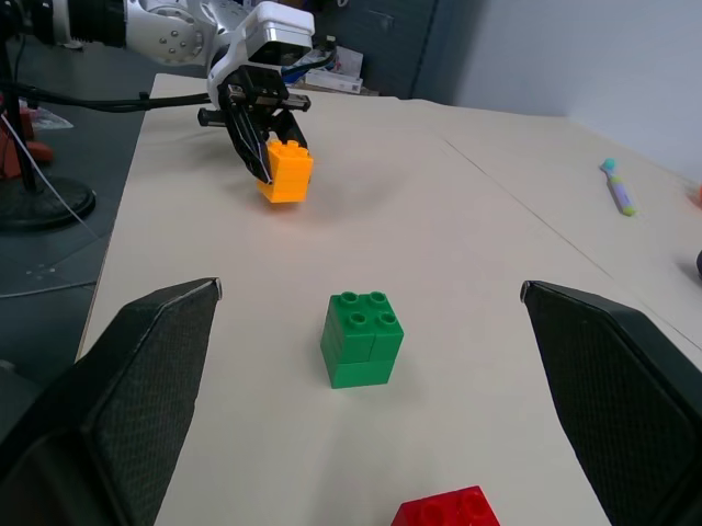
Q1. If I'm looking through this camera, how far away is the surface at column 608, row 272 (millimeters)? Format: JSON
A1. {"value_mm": 378}

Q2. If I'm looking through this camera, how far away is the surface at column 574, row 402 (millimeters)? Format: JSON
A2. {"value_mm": 79}

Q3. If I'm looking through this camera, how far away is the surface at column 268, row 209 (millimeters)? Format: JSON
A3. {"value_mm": 356}

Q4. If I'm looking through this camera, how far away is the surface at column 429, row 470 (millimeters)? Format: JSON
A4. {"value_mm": 191}

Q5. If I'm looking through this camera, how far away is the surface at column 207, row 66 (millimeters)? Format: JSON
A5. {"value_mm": 389}

